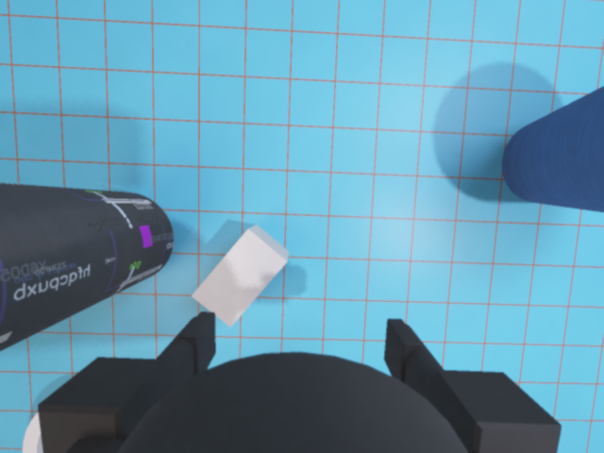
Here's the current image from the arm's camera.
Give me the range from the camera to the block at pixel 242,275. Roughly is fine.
159 millimeters
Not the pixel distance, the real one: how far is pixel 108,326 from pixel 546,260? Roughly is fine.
346 millimeters
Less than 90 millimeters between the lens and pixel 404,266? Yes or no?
No
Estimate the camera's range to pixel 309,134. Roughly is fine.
186 millimeters
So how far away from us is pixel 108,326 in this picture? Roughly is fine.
195 millimeters
